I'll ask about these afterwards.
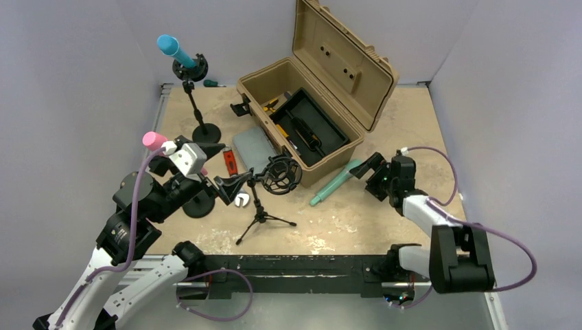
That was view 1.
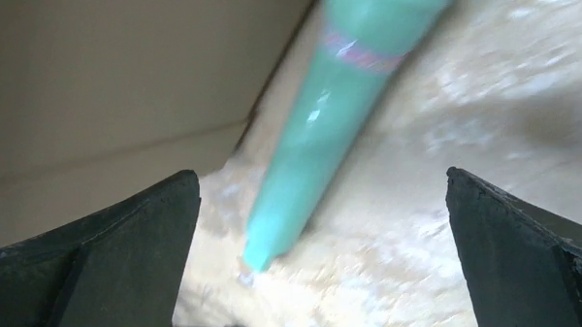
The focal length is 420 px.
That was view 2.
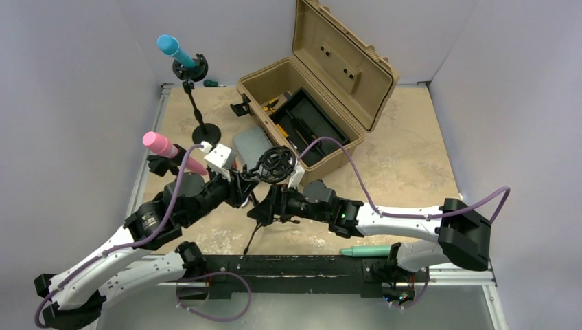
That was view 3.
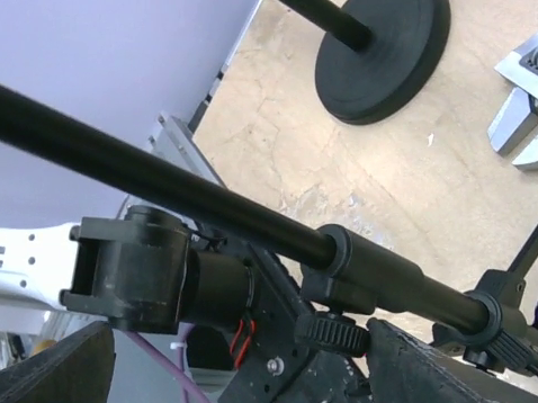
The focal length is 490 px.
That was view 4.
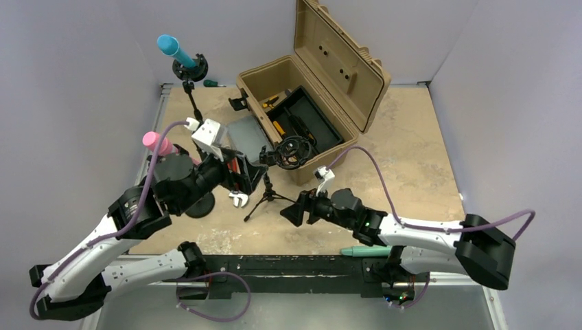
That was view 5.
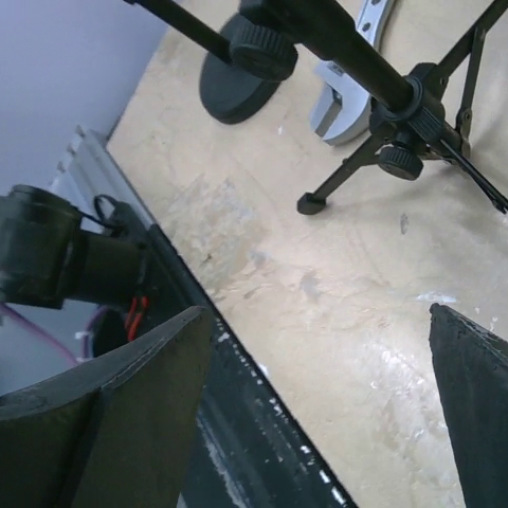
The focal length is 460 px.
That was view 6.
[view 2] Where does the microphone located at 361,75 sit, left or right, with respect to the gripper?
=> right
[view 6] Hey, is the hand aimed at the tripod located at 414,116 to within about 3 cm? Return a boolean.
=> false
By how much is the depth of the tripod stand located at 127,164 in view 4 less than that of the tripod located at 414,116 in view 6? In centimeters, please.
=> 10.5 cm
